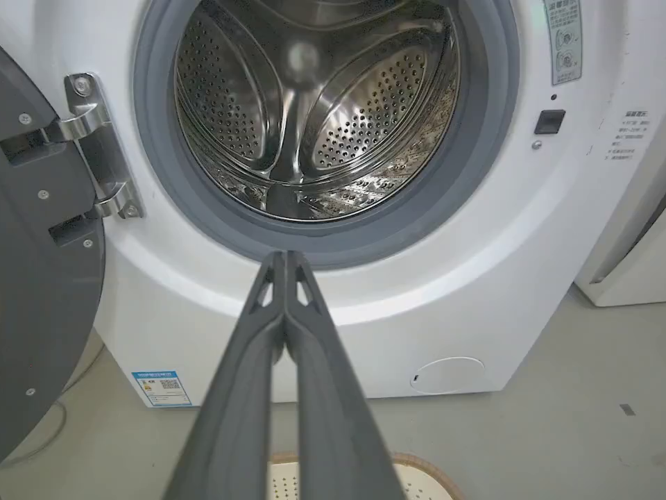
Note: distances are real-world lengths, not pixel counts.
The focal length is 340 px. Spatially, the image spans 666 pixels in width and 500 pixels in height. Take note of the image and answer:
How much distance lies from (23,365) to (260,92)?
543mm

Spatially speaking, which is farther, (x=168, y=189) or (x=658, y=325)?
(x=658, y=325)

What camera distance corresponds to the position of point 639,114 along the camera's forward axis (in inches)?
12.46

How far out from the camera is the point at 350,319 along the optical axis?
1.497 feet

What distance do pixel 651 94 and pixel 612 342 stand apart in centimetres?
60.9

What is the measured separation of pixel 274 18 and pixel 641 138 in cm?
51.6

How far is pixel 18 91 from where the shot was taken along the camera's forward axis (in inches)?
7.92

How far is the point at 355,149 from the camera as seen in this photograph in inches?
28.32

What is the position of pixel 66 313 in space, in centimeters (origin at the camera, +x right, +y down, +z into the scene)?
(-24.7, 6.0, 28.8)

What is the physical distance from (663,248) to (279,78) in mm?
776

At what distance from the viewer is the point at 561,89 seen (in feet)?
1.03

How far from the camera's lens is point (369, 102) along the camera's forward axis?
0.67 metres

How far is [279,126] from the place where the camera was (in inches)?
26.07

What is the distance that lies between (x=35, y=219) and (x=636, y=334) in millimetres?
1021

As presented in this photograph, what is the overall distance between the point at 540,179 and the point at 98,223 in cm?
43.8

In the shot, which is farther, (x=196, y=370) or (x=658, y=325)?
(x=658, y=325)

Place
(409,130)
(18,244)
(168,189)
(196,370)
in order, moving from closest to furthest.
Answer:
(18,244) → (168,189) → (196,370) → (409,130)

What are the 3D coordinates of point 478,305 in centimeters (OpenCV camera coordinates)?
(18.2, 7.1, 45.9)

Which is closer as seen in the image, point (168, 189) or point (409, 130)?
point (168, 189)

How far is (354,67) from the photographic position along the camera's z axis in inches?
24.47

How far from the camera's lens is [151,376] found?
0.49 m

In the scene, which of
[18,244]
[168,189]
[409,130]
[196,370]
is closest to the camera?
[18,244]

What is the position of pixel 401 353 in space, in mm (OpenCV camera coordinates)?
(96, 149, 510)
